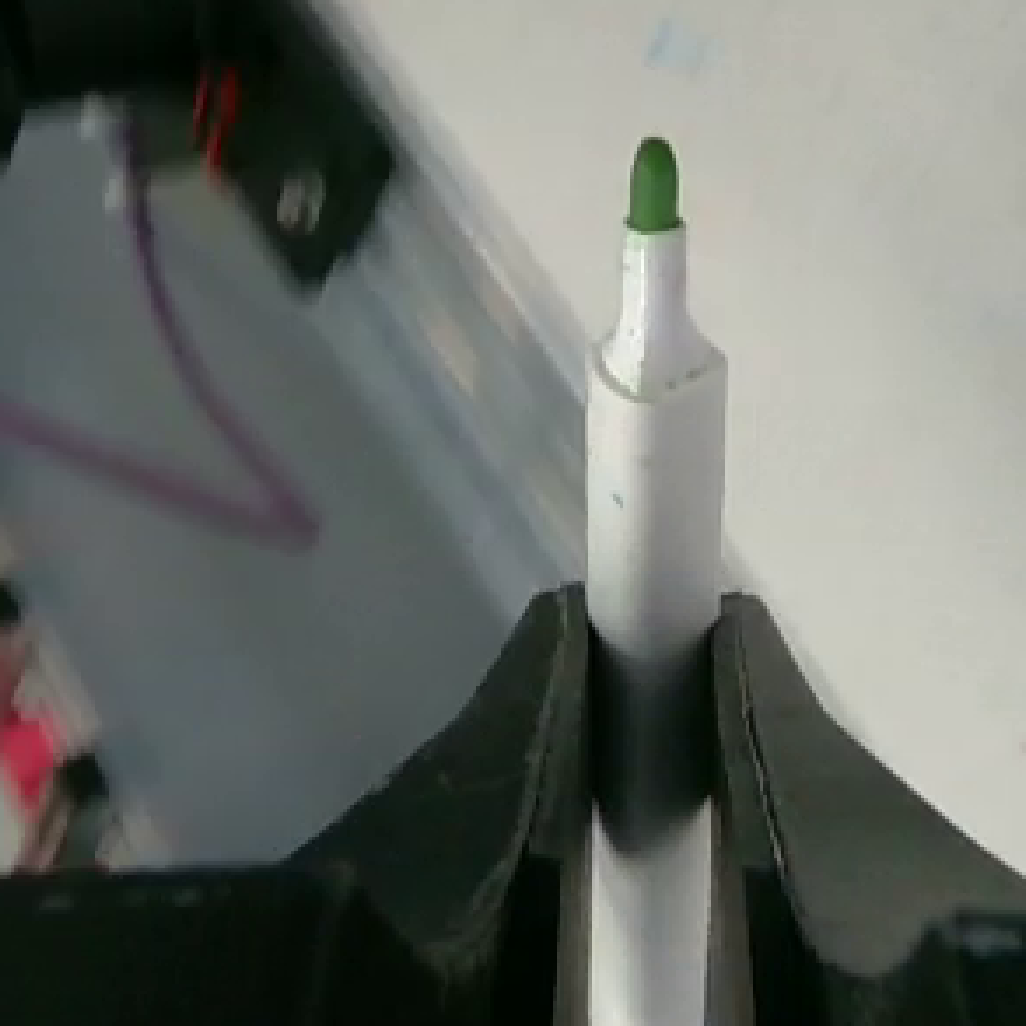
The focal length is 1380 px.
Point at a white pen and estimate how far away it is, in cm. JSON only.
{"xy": [660, 376], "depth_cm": 11.8}
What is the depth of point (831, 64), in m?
0.265
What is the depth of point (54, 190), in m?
0.570
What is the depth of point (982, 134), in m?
0.245
